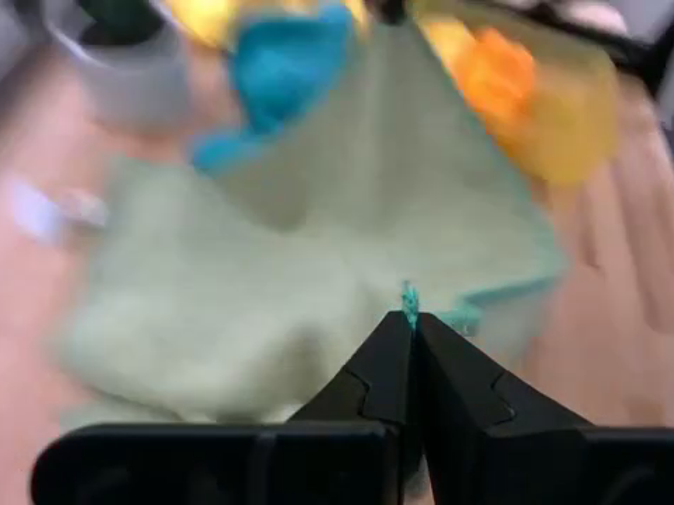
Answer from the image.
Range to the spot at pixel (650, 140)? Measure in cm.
56.2 cm.
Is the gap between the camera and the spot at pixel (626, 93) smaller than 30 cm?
No.
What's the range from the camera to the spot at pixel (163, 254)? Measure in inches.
15.1 in.
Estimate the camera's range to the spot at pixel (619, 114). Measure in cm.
58.0 cm.
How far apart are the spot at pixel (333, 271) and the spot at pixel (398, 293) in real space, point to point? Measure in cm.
5.9 cm.
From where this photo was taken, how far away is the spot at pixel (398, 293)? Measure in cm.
39.3 cm.
